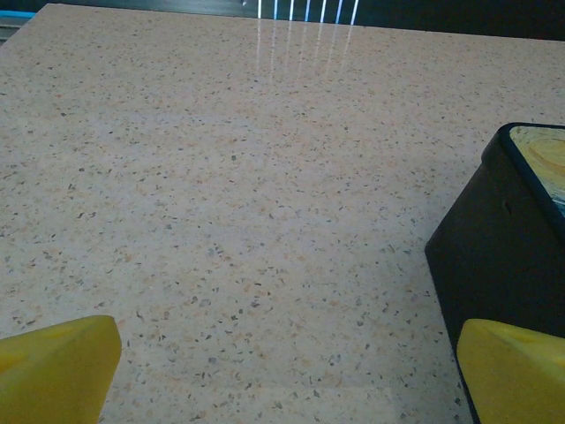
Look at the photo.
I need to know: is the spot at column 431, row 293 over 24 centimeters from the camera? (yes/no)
No
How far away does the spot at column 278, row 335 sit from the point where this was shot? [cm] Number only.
16.4
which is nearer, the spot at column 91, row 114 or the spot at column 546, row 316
spot at column 546, row 316
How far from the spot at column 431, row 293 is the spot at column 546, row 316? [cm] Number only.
7.3
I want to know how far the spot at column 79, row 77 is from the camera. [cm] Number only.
29.2
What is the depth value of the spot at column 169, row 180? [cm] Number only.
22.3
